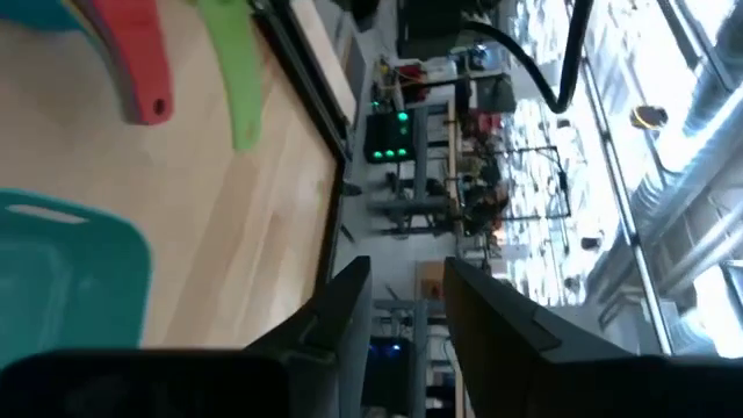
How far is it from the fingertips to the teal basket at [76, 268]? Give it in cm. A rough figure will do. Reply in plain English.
The gap is 23 cm.
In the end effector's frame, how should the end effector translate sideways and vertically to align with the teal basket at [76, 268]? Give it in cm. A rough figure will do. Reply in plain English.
You'd move 20 cm left and 6 cm down.
